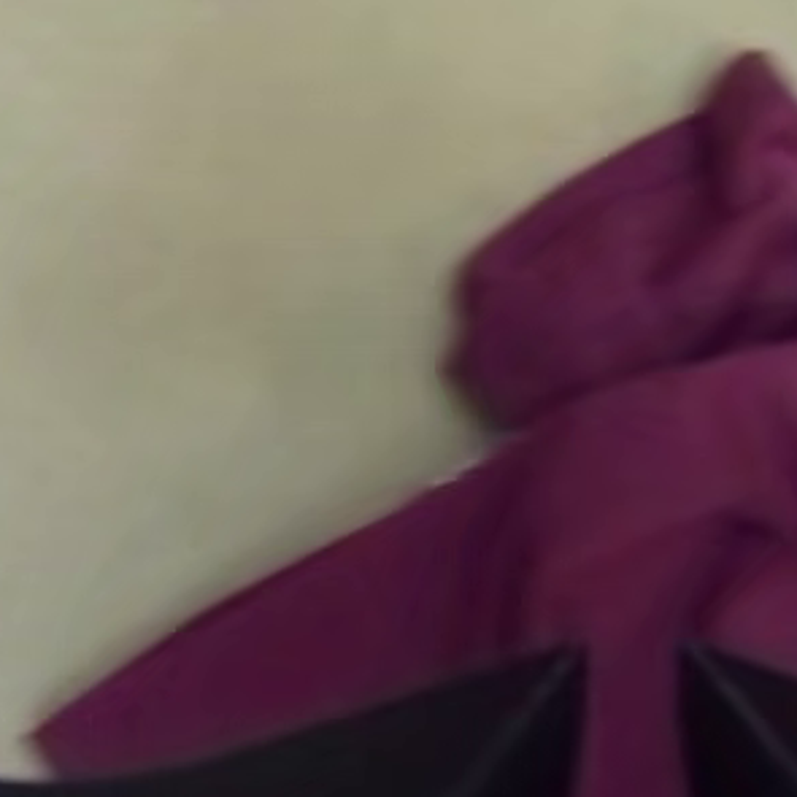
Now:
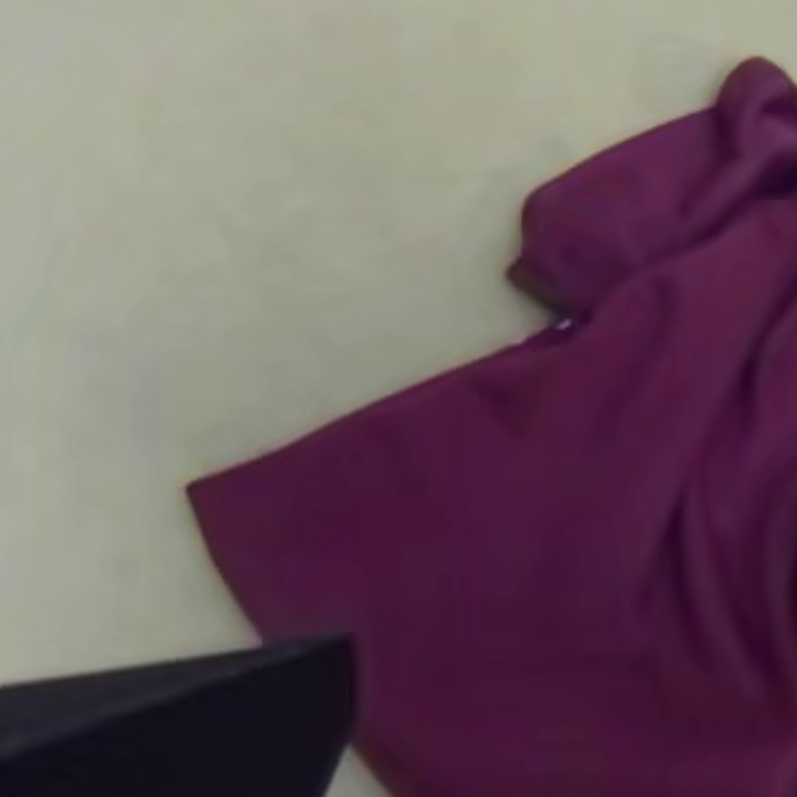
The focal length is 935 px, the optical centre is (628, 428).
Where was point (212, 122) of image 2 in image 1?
[53, 180]
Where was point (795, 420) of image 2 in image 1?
[795, 567]
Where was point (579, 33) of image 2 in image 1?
[525, 19]
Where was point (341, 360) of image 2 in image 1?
[232, 514]
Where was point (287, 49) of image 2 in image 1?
[150, 65]
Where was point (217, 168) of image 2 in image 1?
[62, 248]
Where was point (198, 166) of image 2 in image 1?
[38, 246]
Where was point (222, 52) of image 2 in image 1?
[67, 75]
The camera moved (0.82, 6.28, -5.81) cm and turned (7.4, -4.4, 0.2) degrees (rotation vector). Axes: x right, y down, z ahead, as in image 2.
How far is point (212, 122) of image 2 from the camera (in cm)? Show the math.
Same point in image 1: (53, 180)
Lens distortion: too large to triangulate
Estimated depth ≈ 26.2 cm
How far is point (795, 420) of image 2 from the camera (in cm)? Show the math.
Same point in image 1: (795, 567)
Lens distortion: small
Corrected for the turn = (795, 567) rotated by (-7.4, 4.4, -0.2) degrees = (877, 696)
Parallax in y = 696 - 420 = 276 px
Pixels from centre = 696 - 428 = 268 px
Depth = (focal length · move down - pixels from centre · move ahead) / parallax = (935 · 6.28 - 268 · (-5.81)) / 276 = (5871.8 - (-1557.08)) / 276 = 7428.88 / 276 = 26.9 cm
